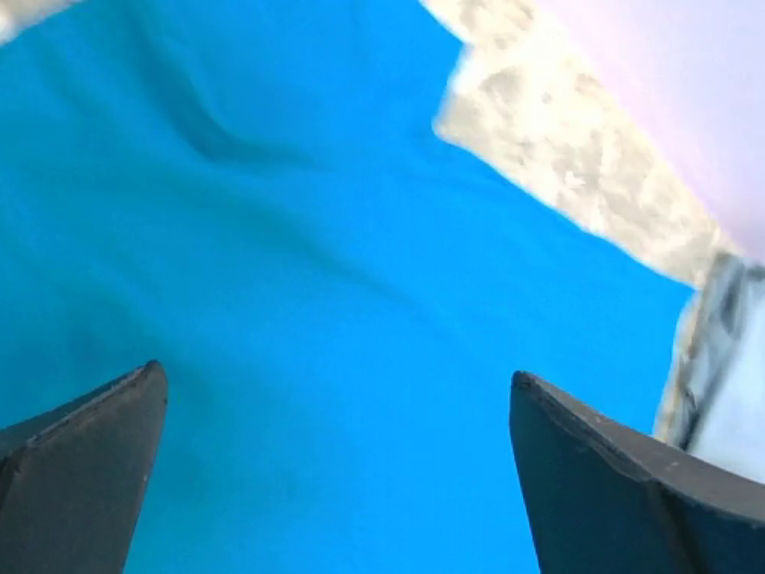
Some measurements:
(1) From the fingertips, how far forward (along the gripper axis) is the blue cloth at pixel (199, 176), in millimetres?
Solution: The approach-axis offset between the TCP and the blue cloth at pixel (199, 176) is 155 mm.
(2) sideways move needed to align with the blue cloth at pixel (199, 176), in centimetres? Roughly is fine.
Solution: The TCP must translate sideways to align with the blue cloth at pixel (199, 176), by 7 cm to the left.
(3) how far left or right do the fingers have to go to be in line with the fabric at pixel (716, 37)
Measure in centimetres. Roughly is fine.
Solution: The horizontal offset in the image from the tool tip to the fabric at pixel (716, 37) is 25 cm to the right.
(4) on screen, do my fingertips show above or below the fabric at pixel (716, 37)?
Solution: In the picture, the fingertips are below the fabric at pixel (716, 37).
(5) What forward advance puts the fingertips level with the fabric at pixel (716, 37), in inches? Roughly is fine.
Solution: Along the gripper's pointing direction, the fabric at pixel (716, 37) lies ahead of the fingertips by 13 in.
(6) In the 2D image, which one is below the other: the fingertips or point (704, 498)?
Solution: In the 2D image, point (704, 498) is below the fingertips.
